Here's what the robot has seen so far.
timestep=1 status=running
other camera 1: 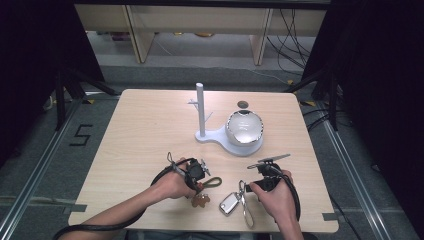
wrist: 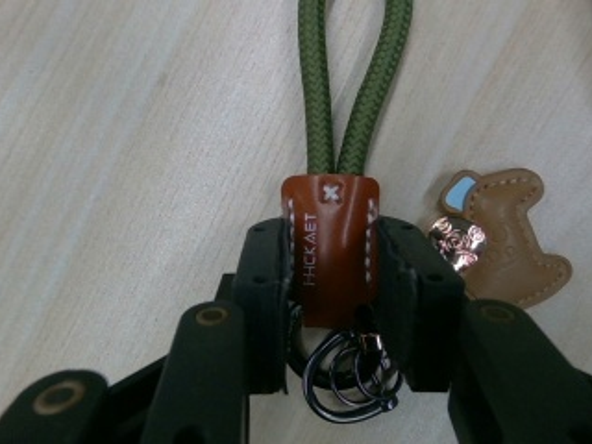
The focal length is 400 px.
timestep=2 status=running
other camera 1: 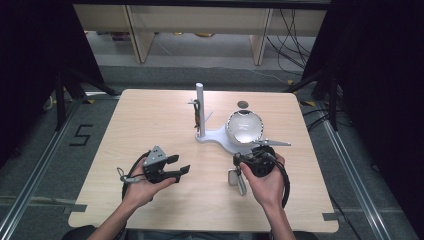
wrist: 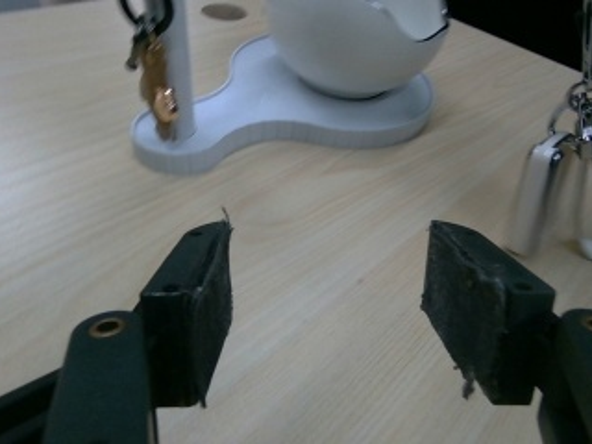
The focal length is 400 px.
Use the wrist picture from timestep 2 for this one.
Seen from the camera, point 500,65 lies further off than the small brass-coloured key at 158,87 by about 21.0 cm.
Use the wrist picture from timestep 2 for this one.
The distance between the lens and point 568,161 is 19.3 cm.
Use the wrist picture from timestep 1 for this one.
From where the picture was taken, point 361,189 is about 8.7 cm away.
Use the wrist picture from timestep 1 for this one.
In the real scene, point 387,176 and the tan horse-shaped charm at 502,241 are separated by 3.5 cm, point to point.
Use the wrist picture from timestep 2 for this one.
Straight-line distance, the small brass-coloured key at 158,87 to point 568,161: 21.0 cm.
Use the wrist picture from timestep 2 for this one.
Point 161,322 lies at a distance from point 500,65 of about 46.2 cm.
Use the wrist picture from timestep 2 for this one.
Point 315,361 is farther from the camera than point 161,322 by 10.3 cm.
